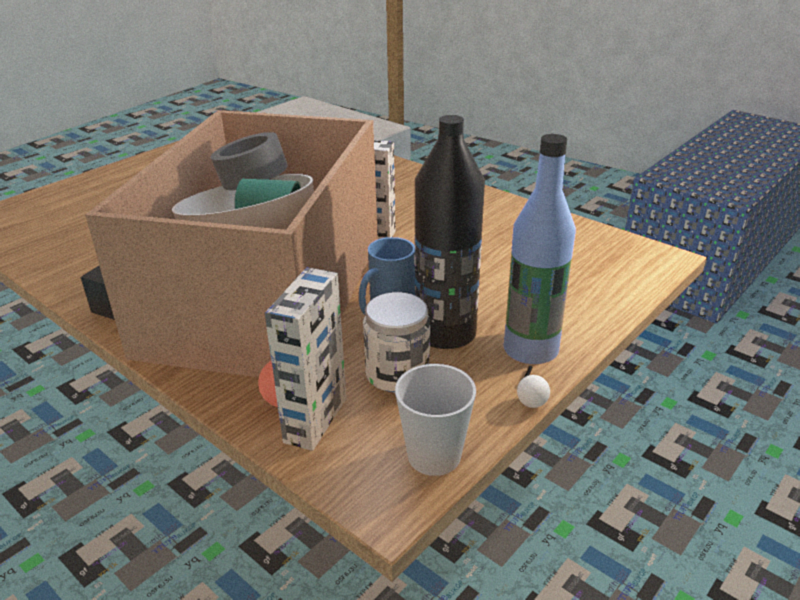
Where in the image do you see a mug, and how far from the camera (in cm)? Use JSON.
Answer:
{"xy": [387, 270], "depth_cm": 98.8}

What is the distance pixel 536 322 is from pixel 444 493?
265 millimetres

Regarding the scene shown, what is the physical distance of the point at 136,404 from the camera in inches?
84.24

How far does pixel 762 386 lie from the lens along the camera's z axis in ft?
7.120

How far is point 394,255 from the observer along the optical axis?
1.047m

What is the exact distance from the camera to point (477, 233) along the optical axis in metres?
0.914

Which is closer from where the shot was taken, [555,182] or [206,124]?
[555,182]

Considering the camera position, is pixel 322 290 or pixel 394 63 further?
pixel 394 63

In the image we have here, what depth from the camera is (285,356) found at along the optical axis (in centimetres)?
76.8

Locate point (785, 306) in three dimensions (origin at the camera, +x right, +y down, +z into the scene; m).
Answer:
(1.348, 0.023, 2.522)

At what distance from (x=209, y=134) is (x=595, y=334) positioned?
2.173 feet

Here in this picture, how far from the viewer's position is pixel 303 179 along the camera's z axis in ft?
3.482

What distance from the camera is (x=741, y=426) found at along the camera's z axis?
2029mm

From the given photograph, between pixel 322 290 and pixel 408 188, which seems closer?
pixel 322 290

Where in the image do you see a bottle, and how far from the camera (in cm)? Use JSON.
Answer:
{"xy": [540, 262], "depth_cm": 87.8}

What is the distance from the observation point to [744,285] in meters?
2.554

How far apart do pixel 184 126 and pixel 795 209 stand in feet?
10.235

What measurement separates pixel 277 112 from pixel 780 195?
183.7 centimetres

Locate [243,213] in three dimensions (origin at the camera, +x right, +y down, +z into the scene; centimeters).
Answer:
(-20.1, -11.1, 92.5)
